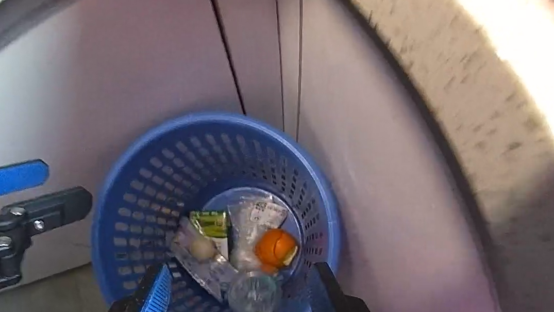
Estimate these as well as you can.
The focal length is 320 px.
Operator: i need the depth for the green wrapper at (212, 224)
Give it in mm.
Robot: Estimated at 470 millimetres.
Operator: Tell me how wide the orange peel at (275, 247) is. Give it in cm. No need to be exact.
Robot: It measures about 7 centimetres.
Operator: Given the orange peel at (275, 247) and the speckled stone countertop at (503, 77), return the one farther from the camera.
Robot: The orange peel is more distant.
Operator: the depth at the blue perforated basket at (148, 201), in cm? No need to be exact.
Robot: I'd say 38 centimetres.
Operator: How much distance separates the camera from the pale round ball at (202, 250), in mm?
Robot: The camera is 456 millimetres from the pale round ball at (202, 250).
